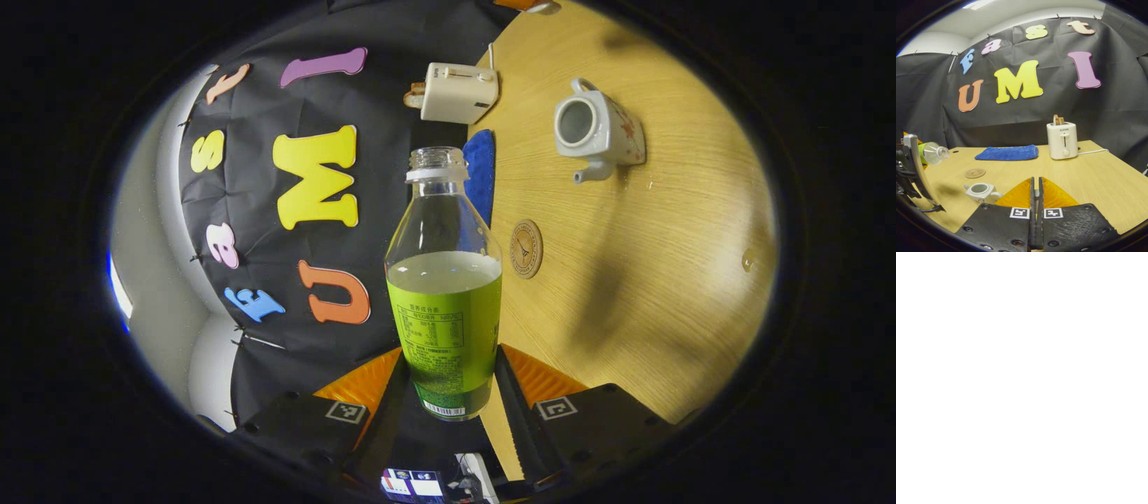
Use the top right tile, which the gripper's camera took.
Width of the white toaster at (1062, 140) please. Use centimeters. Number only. 12.5
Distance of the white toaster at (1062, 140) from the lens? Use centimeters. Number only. 45.2
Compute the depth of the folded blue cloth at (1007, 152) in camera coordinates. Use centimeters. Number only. 57.4
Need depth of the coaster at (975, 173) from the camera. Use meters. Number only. 0.360
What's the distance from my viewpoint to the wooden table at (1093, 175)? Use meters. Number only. 0.289
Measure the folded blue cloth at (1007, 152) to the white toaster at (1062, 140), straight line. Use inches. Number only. 12.0
